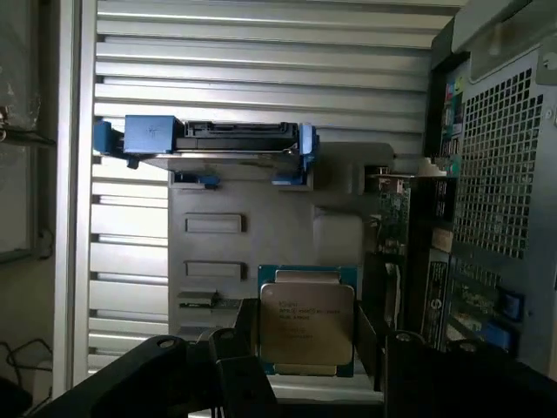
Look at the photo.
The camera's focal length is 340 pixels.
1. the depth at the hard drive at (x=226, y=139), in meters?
It's 0.18 meters away.
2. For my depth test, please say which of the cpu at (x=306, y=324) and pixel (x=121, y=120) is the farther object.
That's pixel (x=121, y=120).
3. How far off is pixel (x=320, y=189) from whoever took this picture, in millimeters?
About 328 millimeters.
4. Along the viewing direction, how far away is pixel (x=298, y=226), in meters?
I'd say 0.33 meters.
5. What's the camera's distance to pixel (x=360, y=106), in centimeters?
That's 33 centimeters.
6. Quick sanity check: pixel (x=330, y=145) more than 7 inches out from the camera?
yes
